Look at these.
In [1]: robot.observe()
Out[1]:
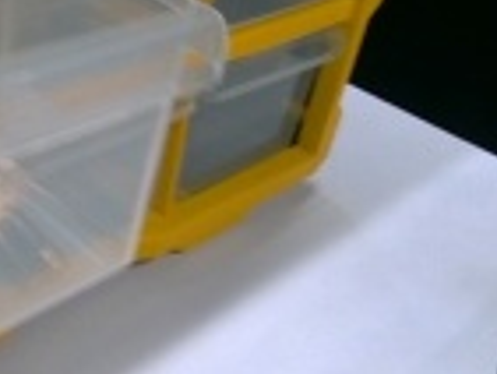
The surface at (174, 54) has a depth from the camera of 165 mm.
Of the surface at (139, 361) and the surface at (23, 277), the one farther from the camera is the surface at (139, 361).
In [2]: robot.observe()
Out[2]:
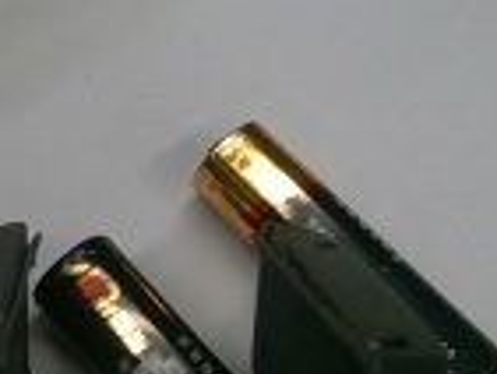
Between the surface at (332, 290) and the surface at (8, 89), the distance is 71 mm.
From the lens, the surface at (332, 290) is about 82 mm away.
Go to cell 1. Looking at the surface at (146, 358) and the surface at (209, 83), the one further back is the surface at (146, 358).
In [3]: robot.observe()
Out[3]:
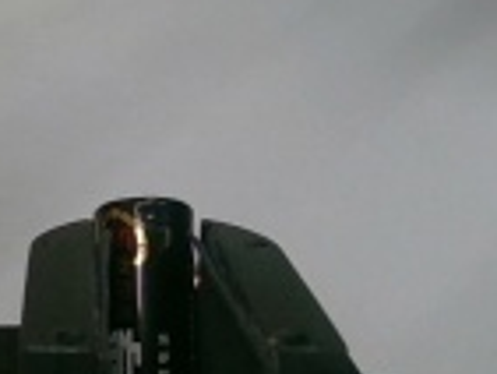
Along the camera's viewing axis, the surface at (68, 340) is 76 mm out.
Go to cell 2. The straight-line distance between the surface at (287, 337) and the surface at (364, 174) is 54 mm.
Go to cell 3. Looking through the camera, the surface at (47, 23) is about 237 mm away.
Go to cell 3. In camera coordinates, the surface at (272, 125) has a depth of 237 mm.
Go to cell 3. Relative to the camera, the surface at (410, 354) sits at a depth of 206 mm.
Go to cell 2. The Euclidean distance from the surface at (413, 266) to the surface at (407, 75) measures 38 mm.
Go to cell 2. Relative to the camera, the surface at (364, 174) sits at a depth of 135 mm.
